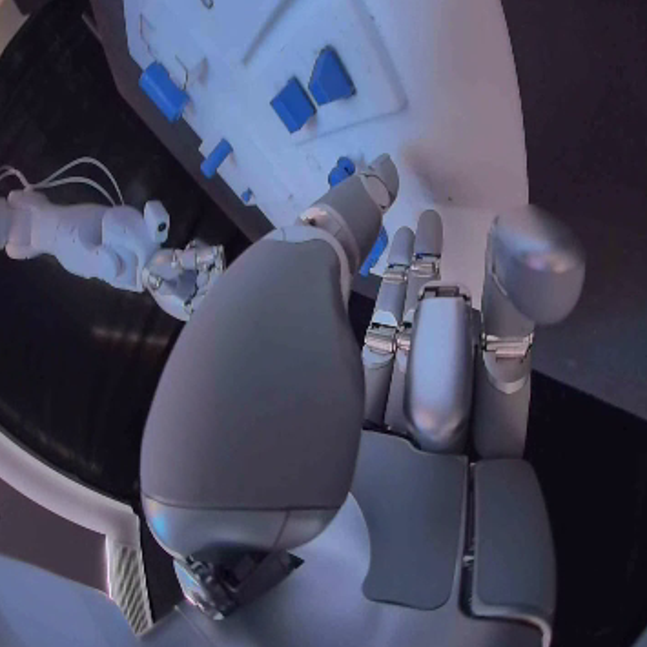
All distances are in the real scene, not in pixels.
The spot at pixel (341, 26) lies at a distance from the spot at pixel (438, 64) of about 1.7 inches.
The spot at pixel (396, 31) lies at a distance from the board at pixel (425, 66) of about 0.7 inches.
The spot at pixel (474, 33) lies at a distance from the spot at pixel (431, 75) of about 1.0 inches.
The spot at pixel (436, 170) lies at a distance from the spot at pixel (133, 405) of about 58.0 inches.
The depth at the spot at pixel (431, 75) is 3.1 inches.
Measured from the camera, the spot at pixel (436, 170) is 4.7 inches away.
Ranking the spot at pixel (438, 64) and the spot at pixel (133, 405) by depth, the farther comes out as the spot at pixel (133, 405).
